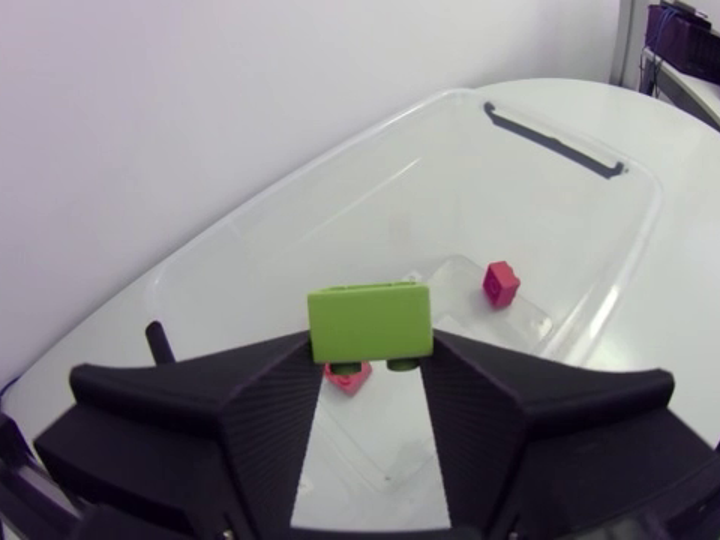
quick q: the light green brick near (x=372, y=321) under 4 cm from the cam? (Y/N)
N
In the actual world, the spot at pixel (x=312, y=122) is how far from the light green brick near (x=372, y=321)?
about 46.5 cm
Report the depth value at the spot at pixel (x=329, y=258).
about 24.9 cm
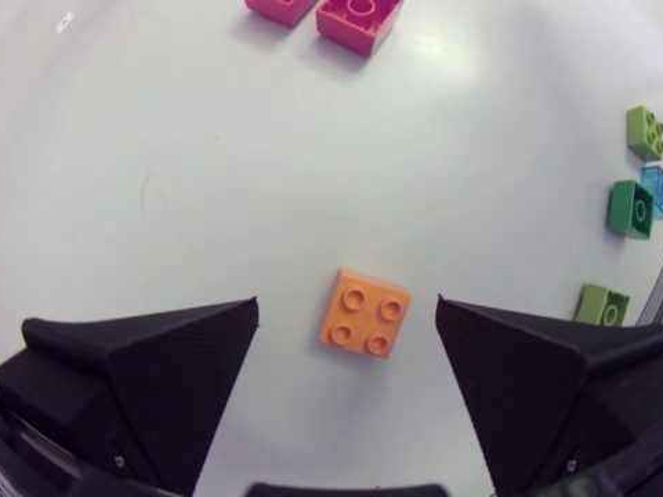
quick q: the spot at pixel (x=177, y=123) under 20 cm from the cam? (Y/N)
Y
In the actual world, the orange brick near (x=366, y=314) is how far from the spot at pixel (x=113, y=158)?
about 15.8 cm
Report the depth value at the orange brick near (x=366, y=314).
about 12.9 cm
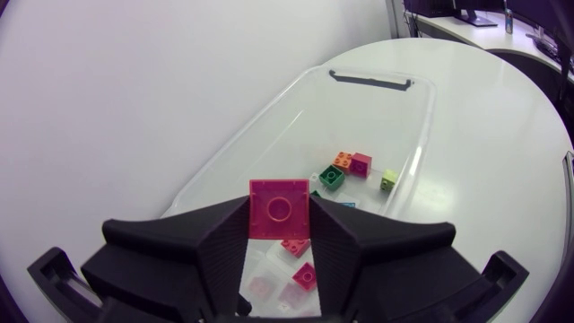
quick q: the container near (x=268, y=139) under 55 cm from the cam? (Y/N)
Y
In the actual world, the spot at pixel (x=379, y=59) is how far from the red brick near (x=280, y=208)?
about 68.1 cm
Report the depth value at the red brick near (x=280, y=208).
about 10.0 cm
